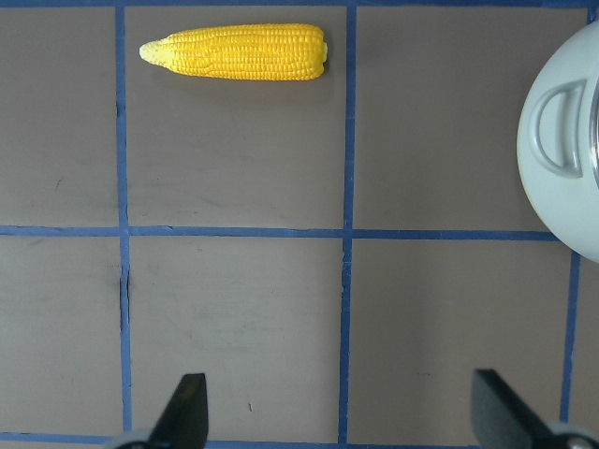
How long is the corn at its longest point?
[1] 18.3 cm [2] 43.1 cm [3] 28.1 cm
[1] 18.3 cm
